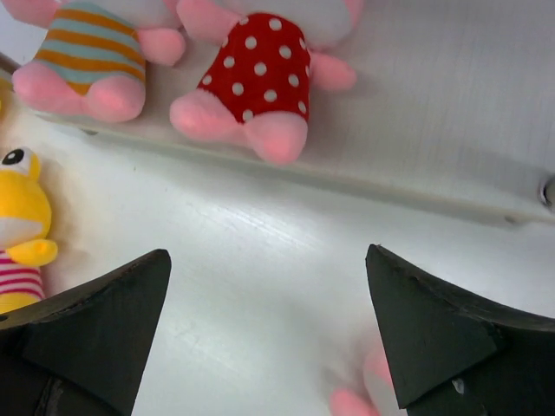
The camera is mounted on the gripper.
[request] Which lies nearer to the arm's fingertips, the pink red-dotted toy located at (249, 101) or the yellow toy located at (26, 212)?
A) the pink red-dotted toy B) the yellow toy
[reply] A)
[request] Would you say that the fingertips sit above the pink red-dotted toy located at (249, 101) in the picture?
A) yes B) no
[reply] B)
